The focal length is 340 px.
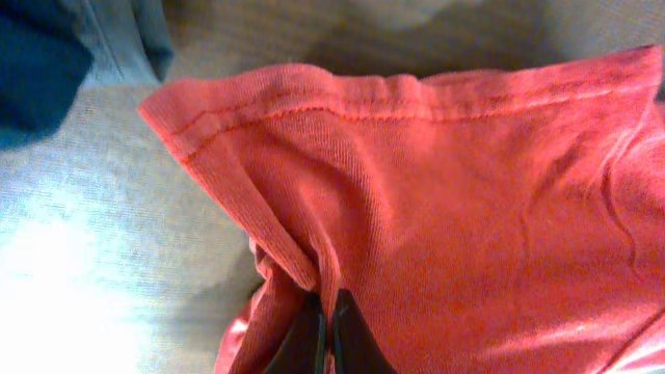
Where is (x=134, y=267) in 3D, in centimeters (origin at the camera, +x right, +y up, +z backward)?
(-10.7, -4.3, -18.1)

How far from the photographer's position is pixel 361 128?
14.2cm

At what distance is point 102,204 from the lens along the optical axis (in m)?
0.16

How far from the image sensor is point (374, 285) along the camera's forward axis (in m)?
0.15

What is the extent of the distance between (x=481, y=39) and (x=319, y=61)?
0.239 ft

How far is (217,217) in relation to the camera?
0.17 meters

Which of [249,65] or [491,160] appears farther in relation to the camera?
[491,160]

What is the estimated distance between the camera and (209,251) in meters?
0.18

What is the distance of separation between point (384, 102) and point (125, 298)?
179 mm

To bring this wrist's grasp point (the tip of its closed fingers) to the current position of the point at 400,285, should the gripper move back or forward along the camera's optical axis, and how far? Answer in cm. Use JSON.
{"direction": "forward", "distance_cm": 5.9}

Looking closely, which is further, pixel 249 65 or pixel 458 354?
pixel 458 354

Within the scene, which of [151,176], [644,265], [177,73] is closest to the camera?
[177,73]

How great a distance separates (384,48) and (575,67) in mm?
89

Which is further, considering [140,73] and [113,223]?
[113,223]

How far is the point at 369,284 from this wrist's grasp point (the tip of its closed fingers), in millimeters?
57

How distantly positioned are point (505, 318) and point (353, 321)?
13.9 centimetres

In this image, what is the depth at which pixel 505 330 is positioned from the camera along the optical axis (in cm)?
17.4

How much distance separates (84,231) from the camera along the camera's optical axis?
16.6cm

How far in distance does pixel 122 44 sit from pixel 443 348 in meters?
0.18

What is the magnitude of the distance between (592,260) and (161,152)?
235 millimetres

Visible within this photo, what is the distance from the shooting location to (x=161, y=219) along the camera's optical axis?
16.9cm

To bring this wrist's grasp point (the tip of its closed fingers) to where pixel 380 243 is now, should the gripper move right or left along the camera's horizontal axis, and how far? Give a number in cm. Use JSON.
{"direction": "right", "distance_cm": 2.2}

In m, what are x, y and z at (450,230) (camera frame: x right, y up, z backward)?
(0.057, -0.021, -0.164)

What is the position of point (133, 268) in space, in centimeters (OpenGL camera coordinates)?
(-10.8, -4.4, -18.2)

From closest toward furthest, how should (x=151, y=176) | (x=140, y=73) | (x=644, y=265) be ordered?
(x=140, y=73), (x=151, y=176), (x=644, y=265)

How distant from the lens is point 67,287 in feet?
0.59

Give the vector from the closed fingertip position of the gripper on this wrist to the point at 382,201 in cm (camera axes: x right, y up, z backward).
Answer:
(2.2, 2.8, -5.1)
